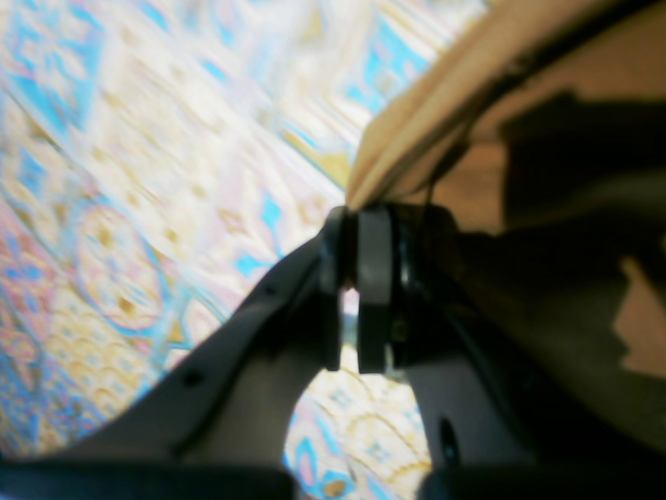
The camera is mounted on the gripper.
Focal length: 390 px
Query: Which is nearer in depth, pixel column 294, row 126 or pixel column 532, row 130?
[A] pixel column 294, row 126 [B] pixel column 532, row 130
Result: B
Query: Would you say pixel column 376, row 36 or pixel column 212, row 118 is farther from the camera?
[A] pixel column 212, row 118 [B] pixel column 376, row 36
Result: A
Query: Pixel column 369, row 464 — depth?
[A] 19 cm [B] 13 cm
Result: A
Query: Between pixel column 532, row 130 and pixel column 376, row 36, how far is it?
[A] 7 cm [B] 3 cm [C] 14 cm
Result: A
